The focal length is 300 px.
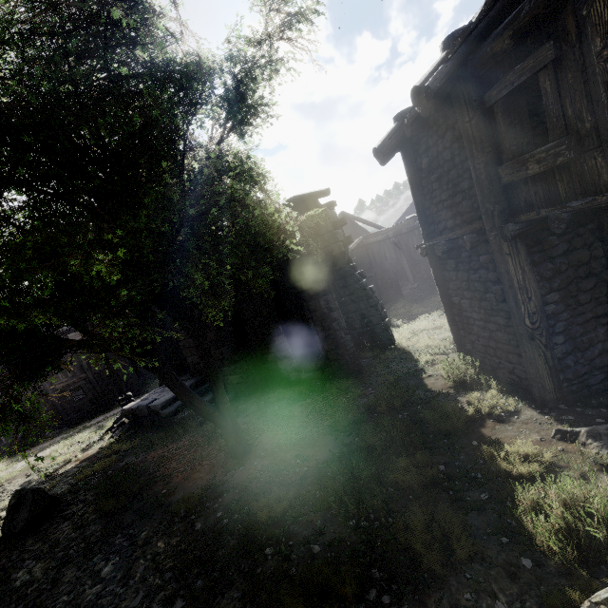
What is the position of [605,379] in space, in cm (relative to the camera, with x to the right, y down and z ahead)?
(587, 147, 592)

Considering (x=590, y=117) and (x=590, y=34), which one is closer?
(x=590, y=34)

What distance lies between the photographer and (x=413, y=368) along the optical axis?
10.1 meters

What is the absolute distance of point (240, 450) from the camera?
26.1 ft

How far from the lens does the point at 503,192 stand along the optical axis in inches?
218

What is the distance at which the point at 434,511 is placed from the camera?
4578mm

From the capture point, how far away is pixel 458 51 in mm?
4871

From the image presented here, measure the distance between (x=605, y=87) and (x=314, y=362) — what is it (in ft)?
41.5

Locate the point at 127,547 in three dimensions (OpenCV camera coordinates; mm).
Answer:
(-3435, 4750, 5926)

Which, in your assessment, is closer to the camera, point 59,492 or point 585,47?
point 585,47

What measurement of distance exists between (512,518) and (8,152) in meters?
8.74

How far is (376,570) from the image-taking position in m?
3.97

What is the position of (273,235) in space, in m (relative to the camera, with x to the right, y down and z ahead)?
(-0.98, -2.19, 9.66)

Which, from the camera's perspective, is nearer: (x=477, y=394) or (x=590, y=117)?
(x=590, y=117)

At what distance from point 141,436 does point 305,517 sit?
31.2 feet

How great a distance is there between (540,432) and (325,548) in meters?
4.20

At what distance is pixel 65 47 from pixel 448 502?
8145 mm

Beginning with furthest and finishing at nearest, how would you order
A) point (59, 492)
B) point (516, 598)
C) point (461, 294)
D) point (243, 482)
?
point (59, 492)
point (461, 294)
point (243, 482)
point (516, 598)

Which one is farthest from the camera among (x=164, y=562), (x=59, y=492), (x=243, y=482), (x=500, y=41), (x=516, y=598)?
(x=59, y=492)

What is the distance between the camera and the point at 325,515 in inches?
204

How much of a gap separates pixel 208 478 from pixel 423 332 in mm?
11199

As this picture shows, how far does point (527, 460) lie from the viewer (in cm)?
480

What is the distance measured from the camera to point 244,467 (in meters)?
7.43
